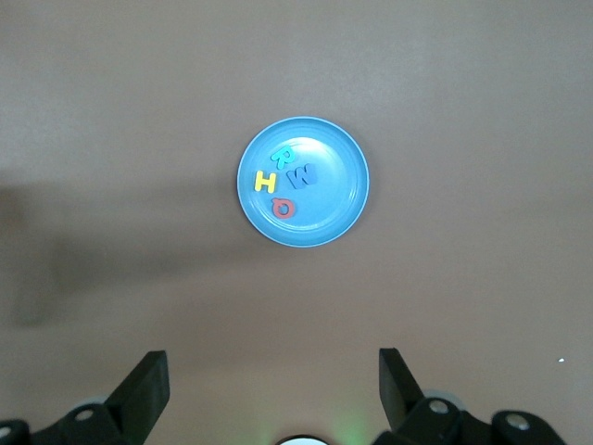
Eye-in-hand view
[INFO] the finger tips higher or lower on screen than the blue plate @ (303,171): lower
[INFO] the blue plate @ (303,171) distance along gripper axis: 15.6 inches
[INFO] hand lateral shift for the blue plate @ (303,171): 0.9 inches right
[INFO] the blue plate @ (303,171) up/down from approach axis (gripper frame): 3.7 inches up
